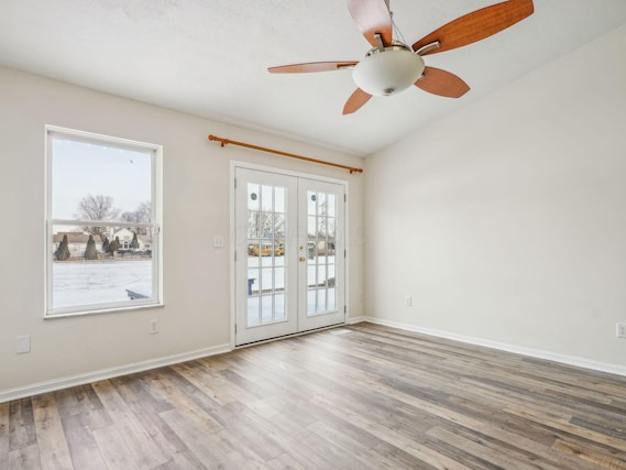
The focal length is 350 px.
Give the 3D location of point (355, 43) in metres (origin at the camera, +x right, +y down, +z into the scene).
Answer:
(0.35, -1.57, 2.87)

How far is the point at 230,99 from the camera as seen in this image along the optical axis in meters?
3.45

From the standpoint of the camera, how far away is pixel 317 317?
4.74 m

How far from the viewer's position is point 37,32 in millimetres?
2295

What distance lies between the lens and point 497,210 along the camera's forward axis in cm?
399

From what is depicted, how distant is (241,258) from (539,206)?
10.5ft

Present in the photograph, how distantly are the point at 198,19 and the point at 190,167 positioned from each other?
4.86 feet

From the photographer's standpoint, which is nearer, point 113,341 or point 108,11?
point 108,11

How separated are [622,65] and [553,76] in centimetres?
51

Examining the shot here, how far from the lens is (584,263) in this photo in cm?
341

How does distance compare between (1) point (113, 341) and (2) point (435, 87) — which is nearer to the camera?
(2) point (435, 87)

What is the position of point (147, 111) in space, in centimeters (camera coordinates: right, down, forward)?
(-159, -119, 329)

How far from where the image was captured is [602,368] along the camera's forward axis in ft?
10.8

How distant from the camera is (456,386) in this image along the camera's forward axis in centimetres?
290

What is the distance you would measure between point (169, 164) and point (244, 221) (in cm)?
101

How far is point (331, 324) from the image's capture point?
493 centimetres

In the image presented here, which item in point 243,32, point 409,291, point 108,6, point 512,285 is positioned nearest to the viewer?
point 108,6

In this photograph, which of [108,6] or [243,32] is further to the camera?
[243,32]

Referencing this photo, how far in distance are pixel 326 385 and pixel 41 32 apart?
3.33m

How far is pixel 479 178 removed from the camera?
4.15 m

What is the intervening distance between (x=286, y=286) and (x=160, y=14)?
3047mm

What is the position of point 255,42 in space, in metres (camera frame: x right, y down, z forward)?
(-0.45, -1.51, 2.72)

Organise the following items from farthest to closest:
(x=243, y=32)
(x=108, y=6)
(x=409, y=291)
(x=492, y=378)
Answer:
(x=409, y=291) > (x=492, y=378) > (x=243, y=32) > (x=108, y=6)
